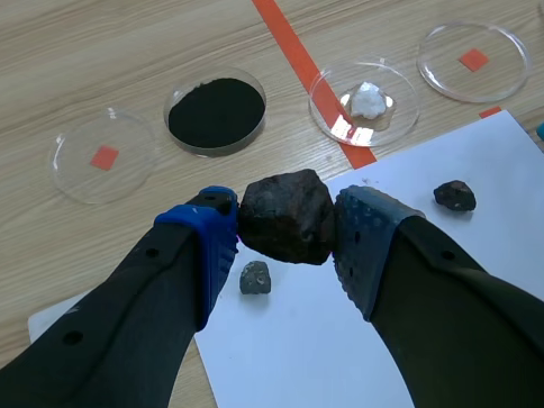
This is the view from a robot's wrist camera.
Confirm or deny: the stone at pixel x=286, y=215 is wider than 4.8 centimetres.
no
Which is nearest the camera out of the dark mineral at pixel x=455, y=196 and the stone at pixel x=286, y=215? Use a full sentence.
For the dark mineral at pixel x=455, y=196 versus the stone at pixel x=286, y=215, closer to the camera is the stone.
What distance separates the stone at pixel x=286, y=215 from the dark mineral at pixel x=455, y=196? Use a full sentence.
Between the stone at pixel x=286, y=215 and the dark mineral at pixel x=455, y=196, the distance is 22.6 centimetres.
